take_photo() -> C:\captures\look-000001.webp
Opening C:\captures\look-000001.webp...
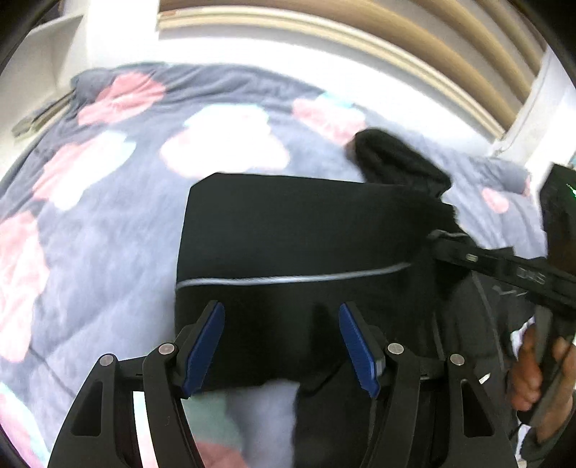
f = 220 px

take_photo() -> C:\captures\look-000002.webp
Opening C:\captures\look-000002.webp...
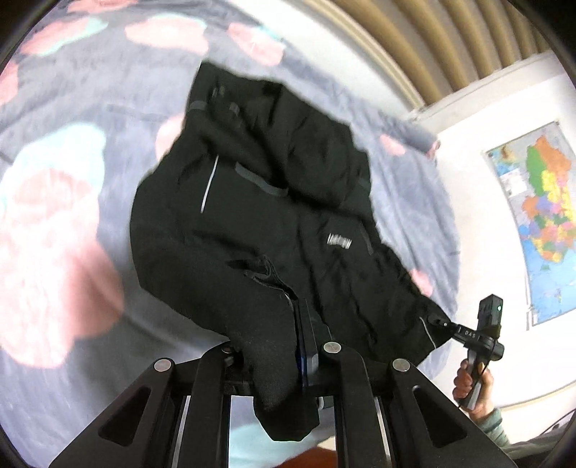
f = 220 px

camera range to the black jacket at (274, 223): 33.4 cm.
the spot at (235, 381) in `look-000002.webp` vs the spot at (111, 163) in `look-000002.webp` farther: The spot at (111, 163) in `look-000002.webp`.
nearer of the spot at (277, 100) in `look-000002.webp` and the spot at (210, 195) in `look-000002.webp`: The spot at (210, 195) in `look-000002.webp`.
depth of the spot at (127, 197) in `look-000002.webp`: 21.4 cm.
